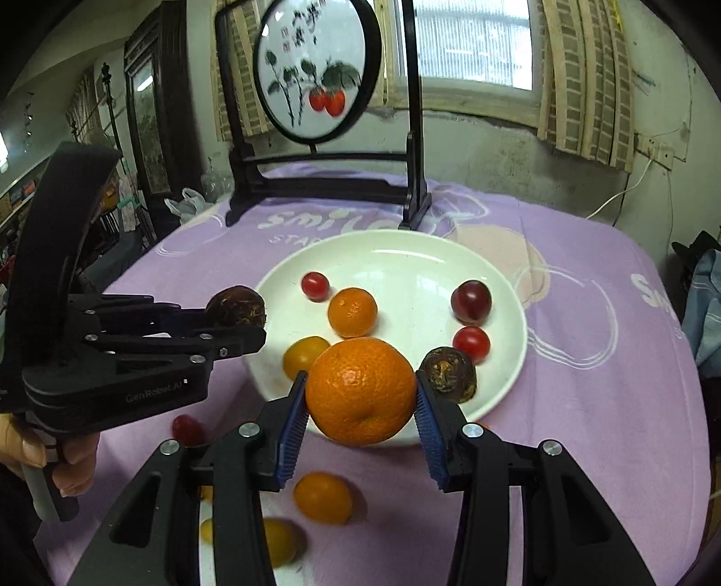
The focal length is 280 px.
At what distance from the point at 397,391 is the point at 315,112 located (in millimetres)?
413

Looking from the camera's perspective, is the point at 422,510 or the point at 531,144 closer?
the point at 422,510

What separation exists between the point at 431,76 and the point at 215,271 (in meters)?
0.96

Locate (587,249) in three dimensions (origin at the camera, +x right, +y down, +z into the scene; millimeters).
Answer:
(335, -86, 306)

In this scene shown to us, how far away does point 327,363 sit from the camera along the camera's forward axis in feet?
0.34

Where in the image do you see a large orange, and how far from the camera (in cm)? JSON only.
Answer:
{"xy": [360, 390], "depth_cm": 9.2}

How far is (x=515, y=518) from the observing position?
125mm

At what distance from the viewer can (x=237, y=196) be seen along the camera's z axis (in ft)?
1.57

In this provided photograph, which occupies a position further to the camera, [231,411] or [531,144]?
[531,144]

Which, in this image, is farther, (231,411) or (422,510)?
(231,411)

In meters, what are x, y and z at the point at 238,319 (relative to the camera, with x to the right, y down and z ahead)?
(-0.077, 0.008, 0.159)

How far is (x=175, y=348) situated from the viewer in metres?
0.10

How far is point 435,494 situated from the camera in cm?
15.2

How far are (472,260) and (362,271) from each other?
125mm

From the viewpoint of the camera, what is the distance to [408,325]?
10.06 inches

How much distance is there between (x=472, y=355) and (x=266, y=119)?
1.17m

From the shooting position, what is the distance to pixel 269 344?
0.791ft

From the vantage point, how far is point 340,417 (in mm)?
92
